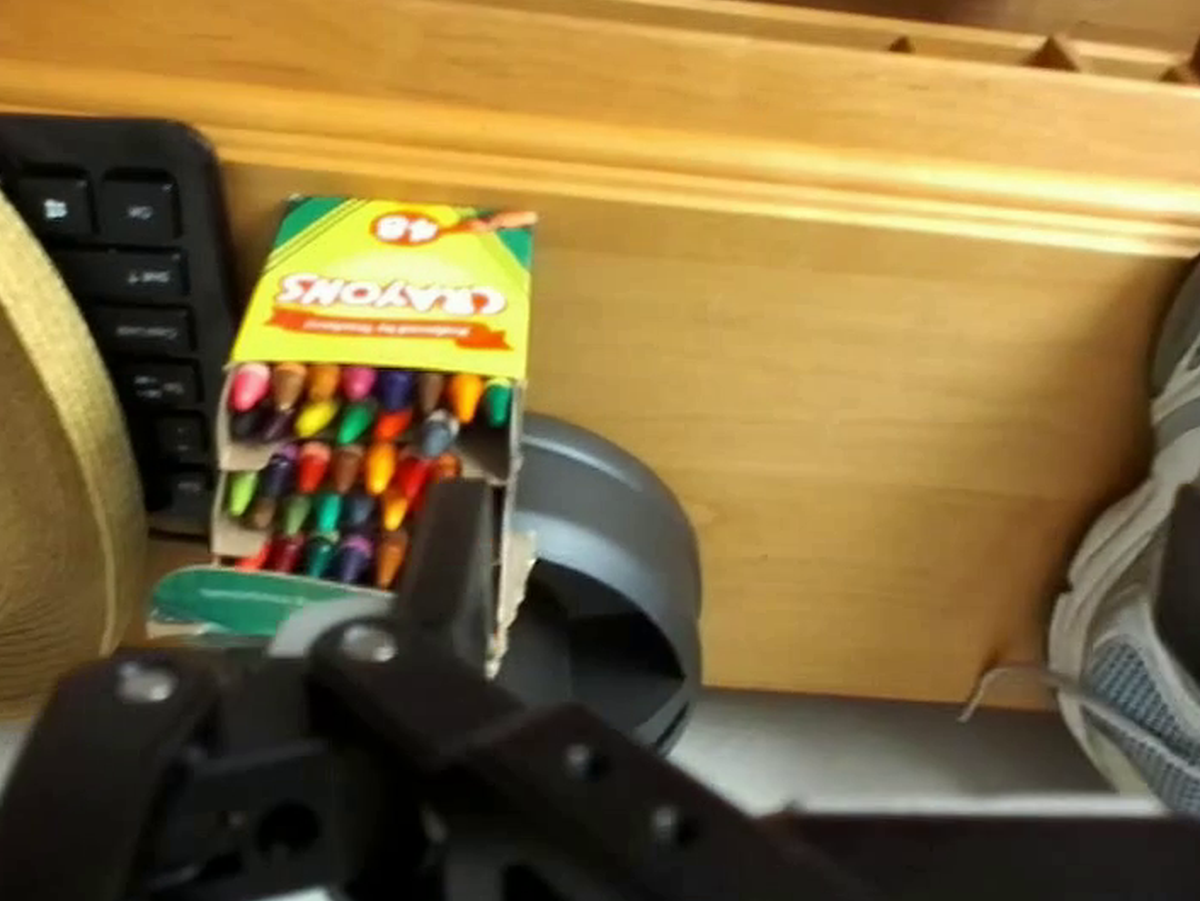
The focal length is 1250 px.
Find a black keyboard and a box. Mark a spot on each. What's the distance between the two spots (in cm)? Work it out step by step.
Black keyboard: pixel (109, 181), depth ≈ 34.9 cm
Box: pixel (390, 300), depth ≈ 32.8 cm
Offset across the image ≈ 8.9 cm
Depth offset = 34.9 − 32.8 = 2.1 cm
Total distance = √(offset across the image² + depth offset²) = √(8.9² + 2.1²) = 9.1 cm
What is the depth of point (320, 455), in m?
0.306
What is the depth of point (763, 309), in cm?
39.9
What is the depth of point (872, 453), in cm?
43.7
